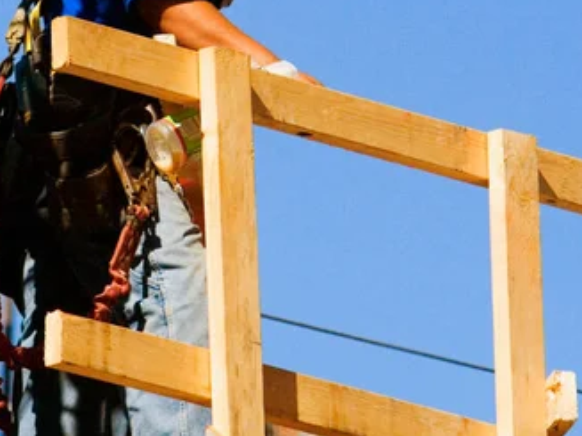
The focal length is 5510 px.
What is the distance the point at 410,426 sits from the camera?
613 inches

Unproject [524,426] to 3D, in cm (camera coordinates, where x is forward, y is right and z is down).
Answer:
(1598, 68, 60)

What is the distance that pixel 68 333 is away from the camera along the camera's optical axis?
14140 millimetres

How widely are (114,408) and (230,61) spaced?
3.26 m

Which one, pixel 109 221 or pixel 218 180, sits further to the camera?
pixel 109 221

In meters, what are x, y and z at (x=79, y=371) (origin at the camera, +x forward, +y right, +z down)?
(14.17, -0.55, 0.39)

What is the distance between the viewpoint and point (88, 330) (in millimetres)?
14257

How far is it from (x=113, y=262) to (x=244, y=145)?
1845 mm

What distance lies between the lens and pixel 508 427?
627 inches

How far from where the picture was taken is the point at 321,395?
15195mm

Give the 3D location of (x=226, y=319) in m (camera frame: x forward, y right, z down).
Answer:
(14.76, -0.17, 0.27)

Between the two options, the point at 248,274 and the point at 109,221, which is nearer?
the point at 248,274

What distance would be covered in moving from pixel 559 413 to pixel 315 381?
128 centimetres

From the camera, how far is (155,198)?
1714 cm

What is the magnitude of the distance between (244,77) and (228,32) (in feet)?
3.71

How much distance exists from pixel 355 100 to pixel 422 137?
0.38m

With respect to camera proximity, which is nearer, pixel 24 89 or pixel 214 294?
pixel 214 294

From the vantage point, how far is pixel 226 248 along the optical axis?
1489 centimetres

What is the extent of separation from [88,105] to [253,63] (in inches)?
55.6

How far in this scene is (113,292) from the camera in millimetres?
16805

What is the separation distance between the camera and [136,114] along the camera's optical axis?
1751 cm
